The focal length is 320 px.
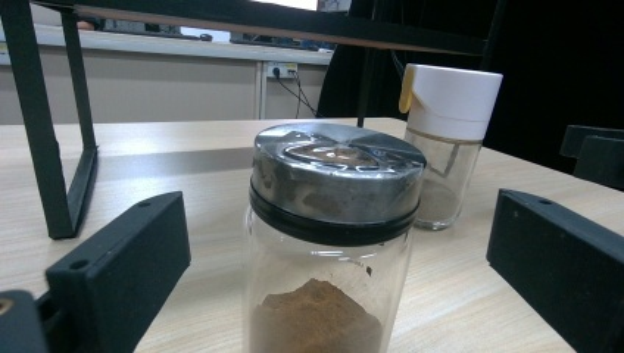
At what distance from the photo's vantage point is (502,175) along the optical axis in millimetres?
524

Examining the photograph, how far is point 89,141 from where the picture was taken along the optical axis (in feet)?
1.420

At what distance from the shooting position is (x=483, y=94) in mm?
256

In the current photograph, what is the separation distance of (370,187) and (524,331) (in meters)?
0.193

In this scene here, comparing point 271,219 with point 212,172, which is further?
point 212,172

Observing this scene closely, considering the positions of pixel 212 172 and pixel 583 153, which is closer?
pixel 583 153

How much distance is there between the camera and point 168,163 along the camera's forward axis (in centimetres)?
42.5

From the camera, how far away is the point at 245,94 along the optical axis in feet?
5.864

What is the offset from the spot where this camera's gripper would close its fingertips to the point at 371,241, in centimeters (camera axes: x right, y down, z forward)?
(0.9, 1.3, -1.4)

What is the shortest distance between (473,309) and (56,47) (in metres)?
1.742

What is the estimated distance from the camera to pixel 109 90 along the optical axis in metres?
1.479

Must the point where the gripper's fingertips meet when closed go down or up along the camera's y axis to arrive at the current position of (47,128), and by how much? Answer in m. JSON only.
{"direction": "up", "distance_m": 0.041}

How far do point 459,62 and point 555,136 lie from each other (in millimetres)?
471

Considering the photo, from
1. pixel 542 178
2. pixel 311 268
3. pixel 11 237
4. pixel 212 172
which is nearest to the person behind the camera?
pixel 311 268

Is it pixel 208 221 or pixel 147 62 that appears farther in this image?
pixel 147 62

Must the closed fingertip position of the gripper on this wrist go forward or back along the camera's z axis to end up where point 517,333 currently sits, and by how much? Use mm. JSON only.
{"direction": "forward", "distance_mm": 91}

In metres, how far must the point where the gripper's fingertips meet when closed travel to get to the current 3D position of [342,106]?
1.725

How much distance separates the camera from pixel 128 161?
0.422 metres

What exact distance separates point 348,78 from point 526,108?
889mm

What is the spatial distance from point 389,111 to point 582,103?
2.603 feet

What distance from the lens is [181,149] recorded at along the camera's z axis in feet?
1.593

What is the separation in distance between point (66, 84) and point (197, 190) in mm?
1473

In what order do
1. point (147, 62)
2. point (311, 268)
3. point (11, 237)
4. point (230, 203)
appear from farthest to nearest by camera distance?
point (147, 62)
point (230, 203)
point (11, 237)
point (311, 268)

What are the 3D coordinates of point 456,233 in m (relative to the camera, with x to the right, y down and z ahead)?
(0.147, 0.057, 0.323)

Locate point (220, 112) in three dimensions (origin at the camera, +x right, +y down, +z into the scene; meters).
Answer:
(-0.508, -0.355, 1.760)

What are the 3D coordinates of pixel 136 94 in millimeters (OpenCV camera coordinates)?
(-852, -397, 1537)

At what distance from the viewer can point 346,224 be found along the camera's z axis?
96 mm
